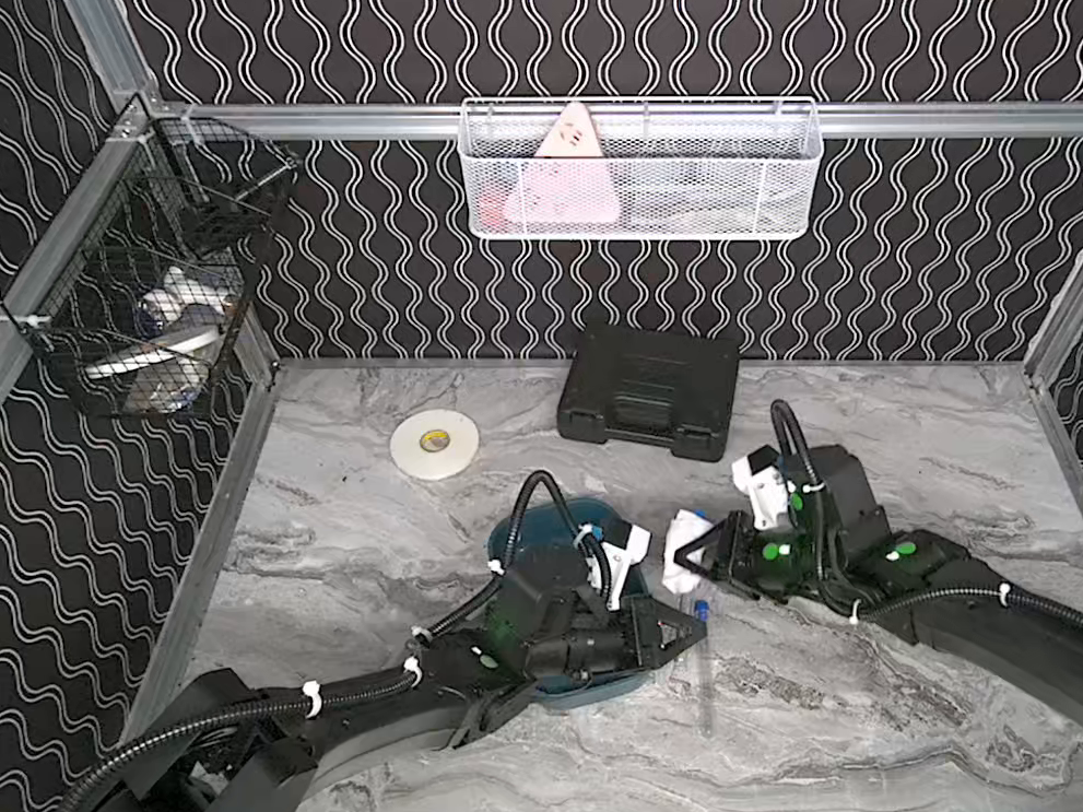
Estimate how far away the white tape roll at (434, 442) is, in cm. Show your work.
Actual size ≈ 12.0 cm
Edge pixels: (398, 424), (471, 461)
Apparent size = sqrt((471 - 398)^2 + (461 - 424)^2) = 82 px
Focal length ≈ 820 px
Distance = focal length * actual size / apparent size = 820 * 12.0 / 82 = 120.0 cm
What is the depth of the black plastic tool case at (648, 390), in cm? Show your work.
Actual size ≈ 23.6 cm
Edge pixels: (564, 377), (733, 404)
Apparent size = sqrt((733 - 564)^2 + (404 - 377)^2) = 171 px
Distance = focal length * actual size / apparent size = 820 * 23.6 / 171 = 113.2 cm
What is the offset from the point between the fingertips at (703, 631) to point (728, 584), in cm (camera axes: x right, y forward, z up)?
1.6, -6.2, 5.7
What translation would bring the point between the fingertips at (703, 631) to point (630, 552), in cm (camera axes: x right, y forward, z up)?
-7.3, -2.4, 8.1
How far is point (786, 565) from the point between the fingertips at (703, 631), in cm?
12.9
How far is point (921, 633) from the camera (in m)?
0.599
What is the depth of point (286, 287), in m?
1.167
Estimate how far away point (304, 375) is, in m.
1.235
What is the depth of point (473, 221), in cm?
93.2
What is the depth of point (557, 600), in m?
0.661
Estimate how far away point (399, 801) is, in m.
0.843
